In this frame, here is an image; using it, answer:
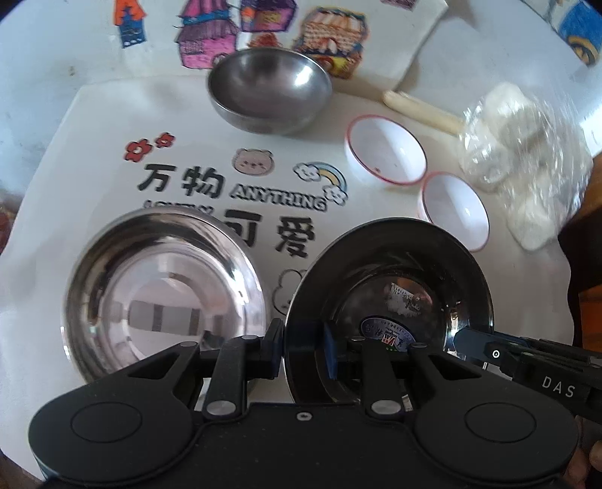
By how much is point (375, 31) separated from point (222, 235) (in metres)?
0.279

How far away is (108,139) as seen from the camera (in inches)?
9.36

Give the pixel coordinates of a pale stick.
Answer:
(421,108)

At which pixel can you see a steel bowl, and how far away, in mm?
[269, 90], 260 mm

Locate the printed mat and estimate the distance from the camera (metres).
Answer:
(210, 180), 0.247 metres

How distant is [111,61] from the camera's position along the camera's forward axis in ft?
0.775

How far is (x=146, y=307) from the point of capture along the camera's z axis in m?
0.193

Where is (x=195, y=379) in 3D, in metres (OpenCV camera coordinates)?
(-0.036, 0.040, 0.083)

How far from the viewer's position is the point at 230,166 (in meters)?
0.256

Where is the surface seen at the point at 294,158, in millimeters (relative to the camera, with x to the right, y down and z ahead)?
(-10, -102, 273)

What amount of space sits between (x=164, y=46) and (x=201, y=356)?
0.357m

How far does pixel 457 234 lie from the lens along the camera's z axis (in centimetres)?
27.7

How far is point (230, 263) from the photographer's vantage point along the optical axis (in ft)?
0.660

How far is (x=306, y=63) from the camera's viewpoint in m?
0.256

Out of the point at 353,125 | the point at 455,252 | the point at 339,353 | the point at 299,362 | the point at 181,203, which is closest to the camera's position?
the point at 339,353

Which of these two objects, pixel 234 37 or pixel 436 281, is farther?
pixel 234 37

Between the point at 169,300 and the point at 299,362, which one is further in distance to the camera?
the point at 169,300

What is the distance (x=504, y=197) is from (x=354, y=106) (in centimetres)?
23.2

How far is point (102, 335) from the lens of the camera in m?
0.173

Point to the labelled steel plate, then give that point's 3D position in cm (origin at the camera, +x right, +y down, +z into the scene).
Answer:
(391, 278), at (5.7, 1.2, 17.7)

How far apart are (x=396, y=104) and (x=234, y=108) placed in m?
0.205
